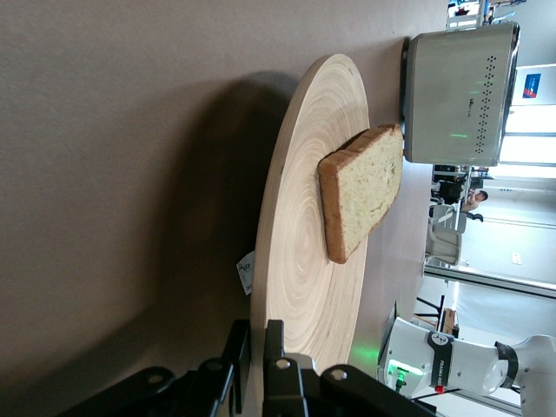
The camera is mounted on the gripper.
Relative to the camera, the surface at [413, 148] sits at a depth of 27 inches.
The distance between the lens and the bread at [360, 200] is 12 inches.
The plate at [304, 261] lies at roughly 10 inches from the camera.
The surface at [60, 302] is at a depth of 5 inches.
